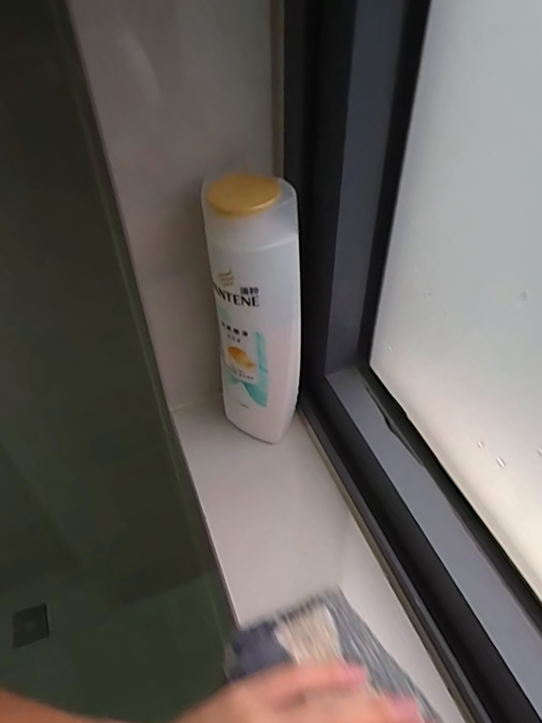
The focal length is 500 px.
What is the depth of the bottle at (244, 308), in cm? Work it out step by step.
Edge pixels: (248, 174), (261, 440)
True span ≈ 18.7 cm
Apparent span = √((261 − 248)² + (440 − 174)²) = 266 px
Depth = focal length × true span ÷ apparent span = 500 × 18.7 ÷ 266 = 35.2 cm
